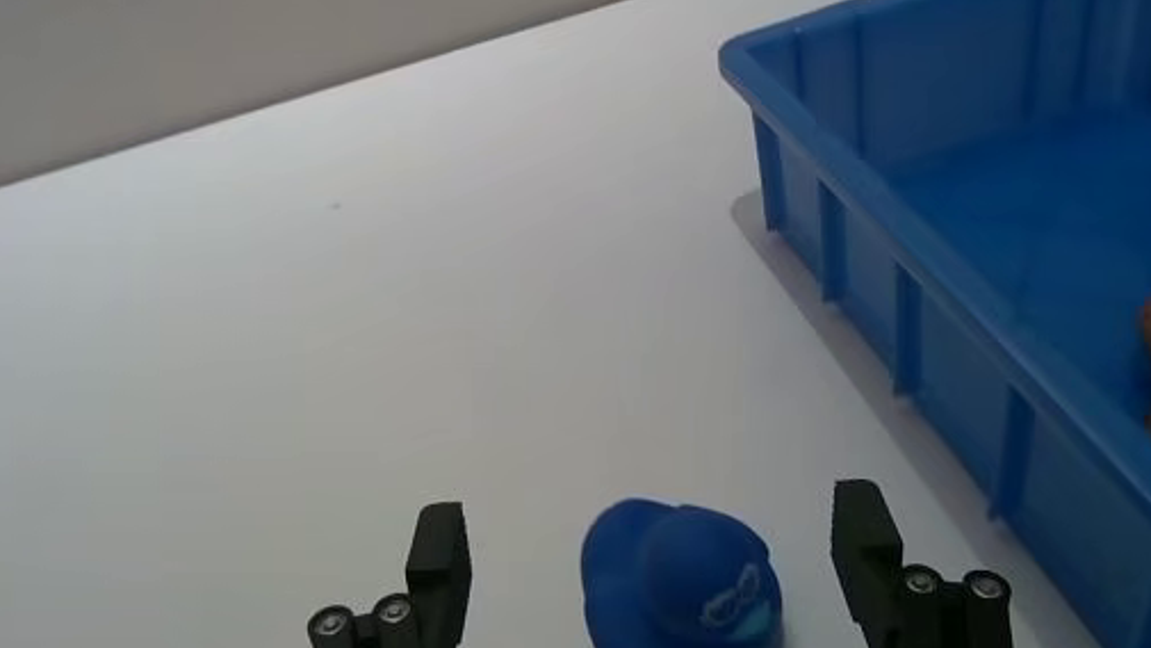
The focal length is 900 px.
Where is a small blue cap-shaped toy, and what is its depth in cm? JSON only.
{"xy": [682, 601], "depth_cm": 18.0}
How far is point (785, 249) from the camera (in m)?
0.32
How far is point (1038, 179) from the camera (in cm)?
31.4
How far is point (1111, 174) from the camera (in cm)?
31.1
